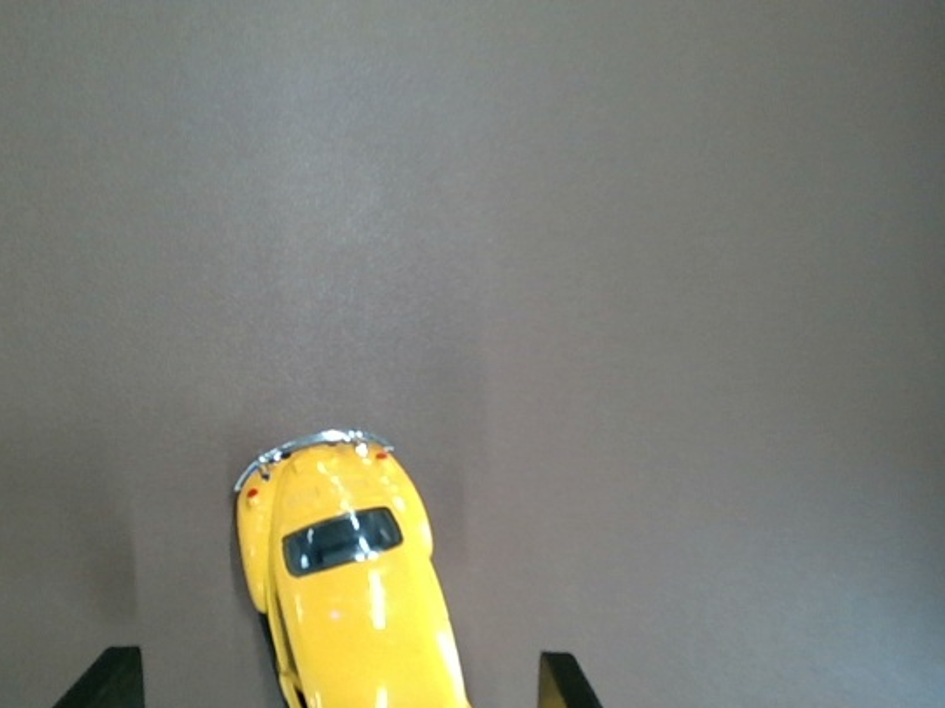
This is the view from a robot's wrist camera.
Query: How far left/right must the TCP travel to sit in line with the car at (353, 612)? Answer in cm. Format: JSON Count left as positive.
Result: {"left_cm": -0.2}
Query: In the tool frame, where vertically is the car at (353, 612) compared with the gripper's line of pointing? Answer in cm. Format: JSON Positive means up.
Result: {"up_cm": 1.7}
